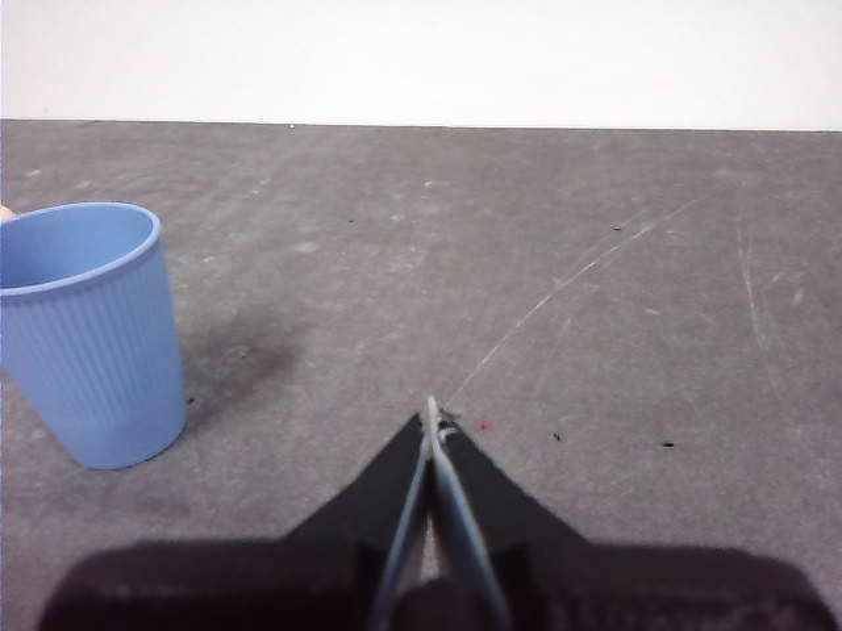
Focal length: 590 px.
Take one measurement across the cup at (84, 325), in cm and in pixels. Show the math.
Actual span ≈ 12.1 cm
Endpoints: (69, 204), (104, 469)
Span in the image = √((104 - 69)² + (469 - 204)²) = 267 px
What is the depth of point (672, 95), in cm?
66.4
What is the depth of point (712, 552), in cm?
5.8
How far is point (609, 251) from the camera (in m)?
0.45
